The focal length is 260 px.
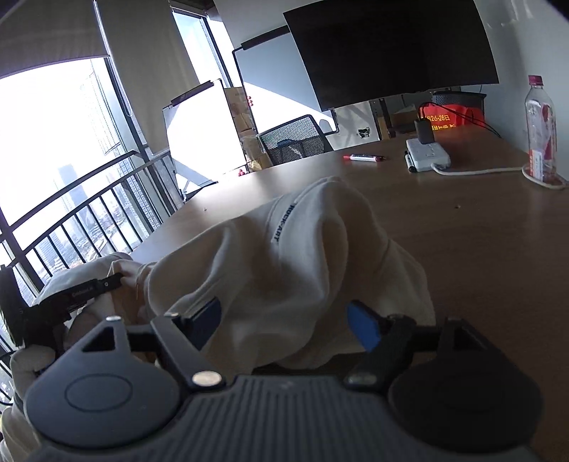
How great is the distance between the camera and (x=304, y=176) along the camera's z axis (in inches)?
27.60

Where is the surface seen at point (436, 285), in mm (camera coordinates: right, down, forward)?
(143, 39, 217)

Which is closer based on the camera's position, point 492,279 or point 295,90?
point 492,279

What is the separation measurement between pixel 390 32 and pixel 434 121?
0.950 m

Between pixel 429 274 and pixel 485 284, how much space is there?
6.0cm

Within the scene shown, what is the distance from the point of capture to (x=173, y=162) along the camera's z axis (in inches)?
89.22

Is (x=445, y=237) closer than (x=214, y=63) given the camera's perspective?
Yes

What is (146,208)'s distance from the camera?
218.6 cm

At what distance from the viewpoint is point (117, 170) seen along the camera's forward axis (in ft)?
6.620

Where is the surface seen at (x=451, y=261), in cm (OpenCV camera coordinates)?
(17.5, 1.7, 23.5)

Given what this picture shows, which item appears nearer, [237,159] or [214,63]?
[237,159]

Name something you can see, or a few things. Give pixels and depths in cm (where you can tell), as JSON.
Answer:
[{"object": "water bottle", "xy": [541, 132]}, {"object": "cream sweatshirt", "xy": [313, 242]}, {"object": "wooden table", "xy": [462, 249], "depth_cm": 24.1}]

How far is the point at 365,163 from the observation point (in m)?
0.631

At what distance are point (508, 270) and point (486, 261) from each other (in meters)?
0.028

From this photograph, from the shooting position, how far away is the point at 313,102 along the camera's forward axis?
178.7 centimetres

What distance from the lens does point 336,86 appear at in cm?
157.5

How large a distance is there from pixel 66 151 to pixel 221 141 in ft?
4.554

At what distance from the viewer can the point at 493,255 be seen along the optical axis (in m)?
0.211
